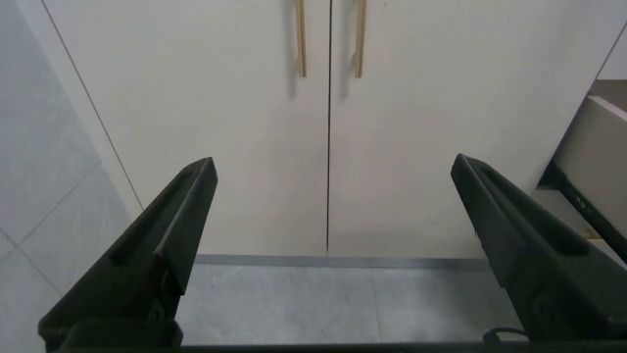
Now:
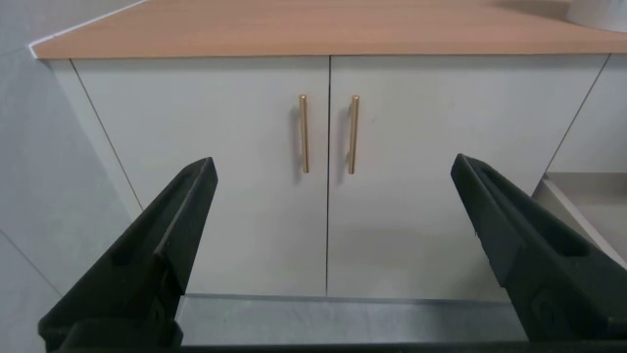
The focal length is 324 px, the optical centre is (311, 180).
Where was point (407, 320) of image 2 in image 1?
[417, 286]
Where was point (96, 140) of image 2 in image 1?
[48, 38]
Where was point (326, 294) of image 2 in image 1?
[327, 254]
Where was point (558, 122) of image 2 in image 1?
[618, 3]
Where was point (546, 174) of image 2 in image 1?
[591, 90]
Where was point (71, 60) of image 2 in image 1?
out of view
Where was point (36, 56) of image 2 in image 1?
out of view
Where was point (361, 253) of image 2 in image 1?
[368, 198]
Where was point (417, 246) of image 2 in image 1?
[433, 188]
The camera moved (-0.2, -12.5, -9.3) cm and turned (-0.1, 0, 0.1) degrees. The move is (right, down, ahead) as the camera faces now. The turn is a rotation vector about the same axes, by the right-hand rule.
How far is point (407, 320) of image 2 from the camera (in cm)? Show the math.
In image 1: (417, 286)
Lens distortion: small
Corrected for the turn = (417, 286) rotated by (0.1, 0, -0.1) degrees = (417, 285)
Disparity in y = 285 - 320 = -35 px
Pixels from centre = 285 - 180 = 105 px
Depth = (focal length · move down - pixels from centre · move ahead) / disparity = (324 · (-12.5) - 105 · (-9.3)) / (-35) = (-4050 - (-976.5)) / (-35) = -3073.5 / (-35) = 87.8 cm
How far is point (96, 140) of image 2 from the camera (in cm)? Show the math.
In image 1: (48, 38)
Lens distortion: small
Corrected for the turn = (48, 38) rotated by (0.1, 0, -0.1) degrees = (48, 38)
Disparity in y = 38 - 140 = -102 px
Pixels from centre = 38 - 180 = -142 px
Depth = (focal length · move down - pixels from centre · move ahead) / disparity = (324 · (-12.5) - (-142) · (-9.3)) / (-102) = (-4050 - 1320.6) / (-102) = -5370.6 / (-102) = 52.7 cm
